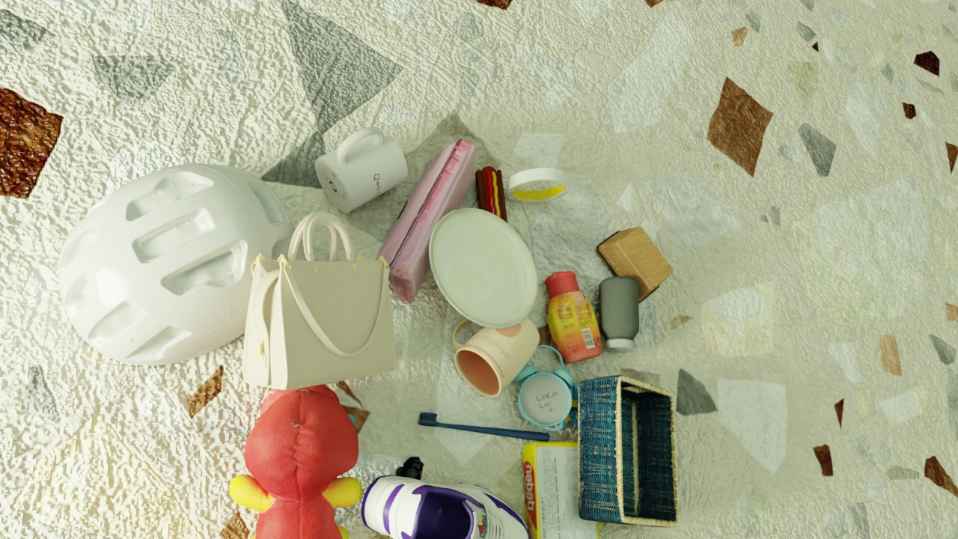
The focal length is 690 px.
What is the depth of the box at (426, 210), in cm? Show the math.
Opposite edges: (467, 140), (391, 290)
True size ~ 23.6 cm
Size in pixels = sqrt((467 - 391)**2 + (290 - 140)**2) = 168 px
Depth = focal length * true size / size in pixels = 690 * 23.6 / 168 = 96.9 cm
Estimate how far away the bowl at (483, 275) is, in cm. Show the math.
Opposite edges: (485, 210), (485, 327)
True size ~ 16.2 cm
Size in pixels = 327 - 210 = 117 px
Depth = focal length * true size / size in pixels = 690 * 16.2 / 117 = 95.5 cm
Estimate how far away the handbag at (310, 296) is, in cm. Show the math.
Opposite edges: (318, 212), (318, 385)
True size ~ 20.7 cm
Size in pixels = 385 - 212 = 173 px
Depth = focal length * true size / size in pixels = 690 * 20.7 / 173 = 82.6 cm
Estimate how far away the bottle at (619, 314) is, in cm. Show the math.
Opposite edges: (618, 276), (620, 352)
True size ~ 11.5 cm
Size in pixels = sqrt((620 - 618)**2 + (352 - 276)**2) = 76 px
Depth = focal length * true size / size in pixels = 690 * 11.5 / 76 = 104.4 cm
